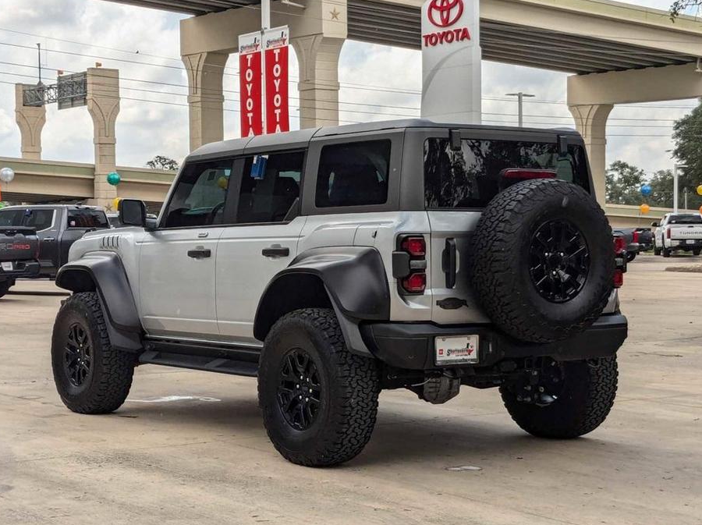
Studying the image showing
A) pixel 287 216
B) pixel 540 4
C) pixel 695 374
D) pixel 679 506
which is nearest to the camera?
pixel 679 506

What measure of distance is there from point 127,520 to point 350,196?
8.63ft

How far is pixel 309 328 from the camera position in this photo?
7207 millimetres

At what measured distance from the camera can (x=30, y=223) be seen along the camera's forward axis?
27.1 metres

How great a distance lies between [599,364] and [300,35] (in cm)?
4683

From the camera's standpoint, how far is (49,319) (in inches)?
756

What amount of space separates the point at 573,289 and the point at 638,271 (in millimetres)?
32378

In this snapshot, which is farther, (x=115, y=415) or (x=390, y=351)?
(x=115, y=415)

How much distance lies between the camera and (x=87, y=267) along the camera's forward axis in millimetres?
9381

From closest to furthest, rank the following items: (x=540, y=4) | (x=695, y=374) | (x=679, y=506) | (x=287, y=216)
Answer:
(x=679, y=506), (x=287, y=216), (x=695, y=374), (x=540, y=4)

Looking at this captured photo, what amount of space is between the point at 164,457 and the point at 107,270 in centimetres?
229

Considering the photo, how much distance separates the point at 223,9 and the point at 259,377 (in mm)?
50432

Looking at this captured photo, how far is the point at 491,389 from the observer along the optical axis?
11011 mm

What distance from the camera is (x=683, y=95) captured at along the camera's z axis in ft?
253

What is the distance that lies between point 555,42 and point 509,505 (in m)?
65.5

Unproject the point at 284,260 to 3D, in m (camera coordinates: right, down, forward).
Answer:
(-0.44, -0.02, 7.86)

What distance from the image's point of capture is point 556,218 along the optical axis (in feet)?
23.2

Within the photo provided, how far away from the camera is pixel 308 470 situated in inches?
281

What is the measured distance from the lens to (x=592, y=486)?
6.76 meters

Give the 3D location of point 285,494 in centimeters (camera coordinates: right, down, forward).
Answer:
(-36, 126, 648)

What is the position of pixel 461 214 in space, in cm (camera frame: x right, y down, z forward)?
(67, -29, 720)

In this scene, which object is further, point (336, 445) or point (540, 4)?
point (540, 4)

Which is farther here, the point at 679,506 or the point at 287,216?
the point at 287,216
